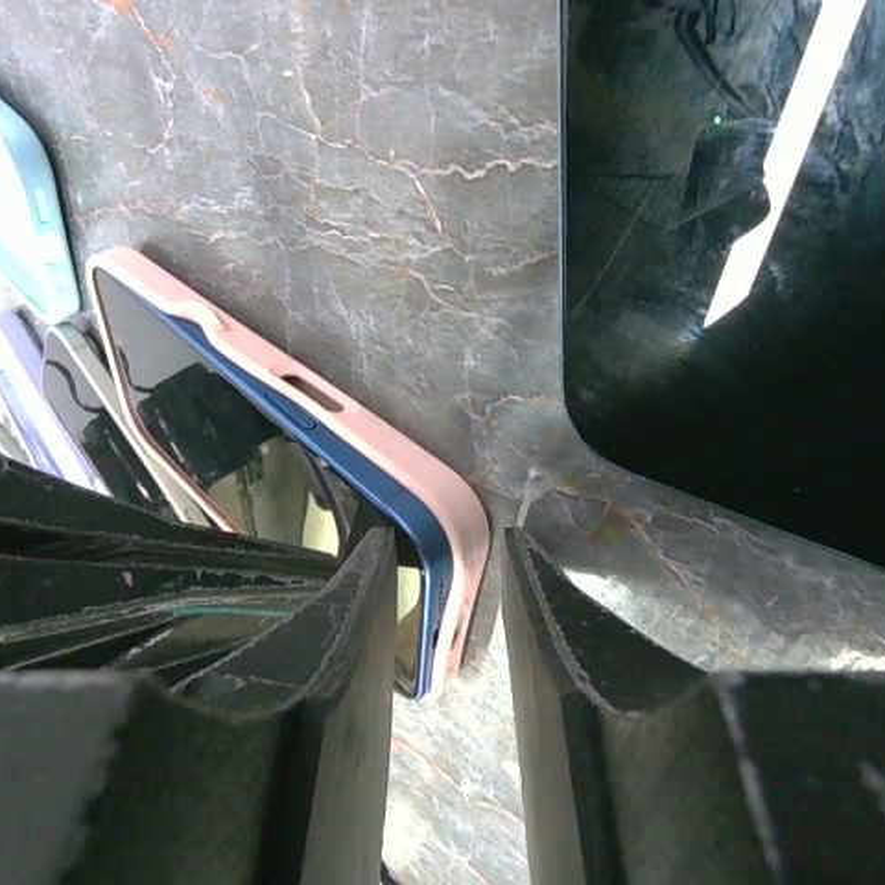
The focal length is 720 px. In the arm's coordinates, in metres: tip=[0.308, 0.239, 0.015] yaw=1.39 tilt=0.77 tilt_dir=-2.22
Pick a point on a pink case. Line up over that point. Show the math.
Pink case: at (397, 456)
Going straight down, the gripper lands at: (455, 545)
Gap right in the image ≈ -0.020 m
Gap up in the image ≈ 0.011 m
Image right, in the arm's axes = (cos(yaw), sin(yaw)) = (cos(1.39), sin(1.39)) = (0.180, 0.984)
Image up, in the arm's axes = (-sin(yaw), cos(yaw)) = (-0.984, 0.180)
Move = gap right * image right + gap up * image up = -0.020 * (0.180, 0.984) + 0.011 * (-0.984, 0.180) = (-0.014, -0.018) m
New position = tip + move = (0.308, 0.239) + (-0.014, -0.018) = (0.294, 0.221) m
Distance to move = sqrt((-0.014)^2 + (-0.018)^2) = 0.023 m
Lined up to begin with (within 0.02 m)? 0.023 >= 0.02, so no
